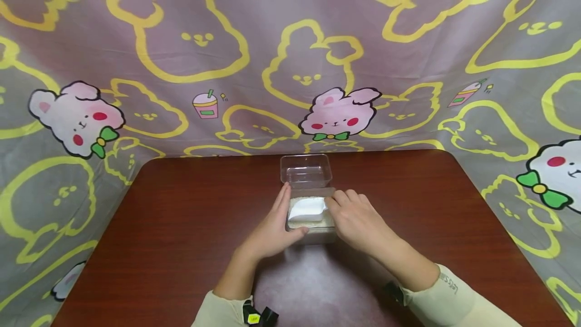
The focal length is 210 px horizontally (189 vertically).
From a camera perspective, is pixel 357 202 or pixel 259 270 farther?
pixel 259 270

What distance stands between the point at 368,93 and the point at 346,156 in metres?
0.281

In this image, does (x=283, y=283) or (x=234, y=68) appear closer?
(x=234, y=68)

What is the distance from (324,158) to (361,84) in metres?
0.248

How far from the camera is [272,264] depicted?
1.598 feet

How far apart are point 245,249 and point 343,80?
41.6 cm

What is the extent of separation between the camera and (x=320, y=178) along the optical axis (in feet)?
2.069

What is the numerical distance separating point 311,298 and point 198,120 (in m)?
0.512

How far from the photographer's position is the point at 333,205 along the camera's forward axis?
394 mm

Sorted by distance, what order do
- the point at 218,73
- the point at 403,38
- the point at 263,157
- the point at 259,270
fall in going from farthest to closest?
the point at 263,157
the point at 259,270
the point at 218,73
the point at 403,38

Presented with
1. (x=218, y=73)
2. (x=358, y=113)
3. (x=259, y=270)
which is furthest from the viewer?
(x=358, y=113)

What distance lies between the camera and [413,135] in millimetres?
627

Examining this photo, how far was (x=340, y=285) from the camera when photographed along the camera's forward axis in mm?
453

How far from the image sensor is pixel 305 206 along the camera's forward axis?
0.456 metres

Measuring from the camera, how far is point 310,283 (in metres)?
0.457

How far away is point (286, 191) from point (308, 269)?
20.3 cm

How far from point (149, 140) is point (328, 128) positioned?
1.671 feet

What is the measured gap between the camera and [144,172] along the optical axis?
2.220 feet

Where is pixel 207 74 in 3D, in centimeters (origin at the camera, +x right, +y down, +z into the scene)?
(-16.8, -19.9, 43.1)

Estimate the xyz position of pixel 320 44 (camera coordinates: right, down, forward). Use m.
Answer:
(0.053, -0.236, 0.383)

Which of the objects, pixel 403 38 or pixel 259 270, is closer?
pixel 403 38

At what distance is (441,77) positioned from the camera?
433 mm

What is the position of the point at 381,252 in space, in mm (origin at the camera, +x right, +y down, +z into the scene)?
(137, 148, 321)
